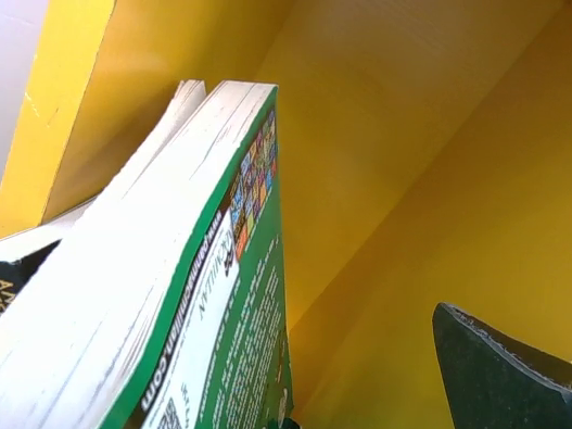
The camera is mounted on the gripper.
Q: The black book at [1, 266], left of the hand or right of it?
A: Left
